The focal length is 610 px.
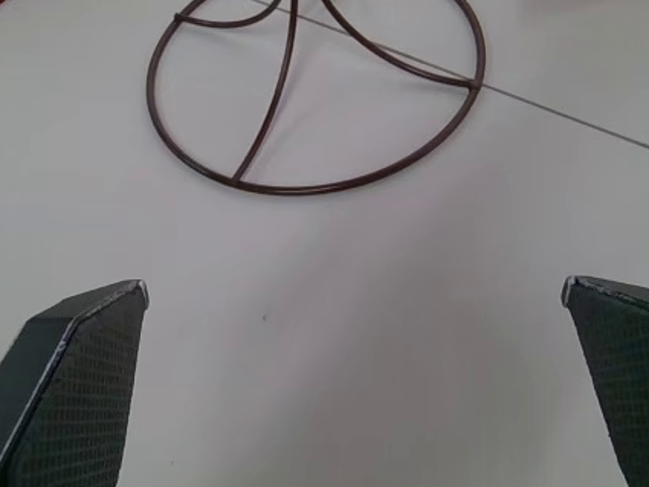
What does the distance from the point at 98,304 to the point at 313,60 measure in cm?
25.9

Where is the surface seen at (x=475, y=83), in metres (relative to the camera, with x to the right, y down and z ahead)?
(0.071, -0.076, 0.296)

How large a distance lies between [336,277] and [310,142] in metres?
0.076

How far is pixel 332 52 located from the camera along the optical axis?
0.319 m

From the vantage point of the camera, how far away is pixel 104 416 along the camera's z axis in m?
0.078

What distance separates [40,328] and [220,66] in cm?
27.0

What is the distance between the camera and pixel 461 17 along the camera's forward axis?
0.328m

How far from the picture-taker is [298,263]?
24.7 cm

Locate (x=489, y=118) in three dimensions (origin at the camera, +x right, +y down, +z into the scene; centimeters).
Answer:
(7.5, -5.7, 28.7)

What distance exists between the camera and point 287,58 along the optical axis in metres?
0.291

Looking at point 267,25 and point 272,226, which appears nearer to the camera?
point 272,226

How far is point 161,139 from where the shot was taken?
291 mm

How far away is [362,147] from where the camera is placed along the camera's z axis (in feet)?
0.924

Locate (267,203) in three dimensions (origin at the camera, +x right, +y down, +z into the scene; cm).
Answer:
(-2.5, -1.8, 26.7)

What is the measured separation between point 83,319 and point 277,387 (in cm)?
14.6

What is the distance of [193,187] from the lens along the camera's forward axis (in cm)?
27.5

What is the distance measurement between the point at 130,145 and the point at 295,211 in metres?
0.095

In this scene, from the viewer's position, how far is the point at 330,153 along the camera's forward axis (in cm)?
28.1

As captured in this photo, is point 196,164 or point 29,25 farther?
point 29,25

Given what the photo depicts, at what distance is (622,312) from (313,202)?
0.184m
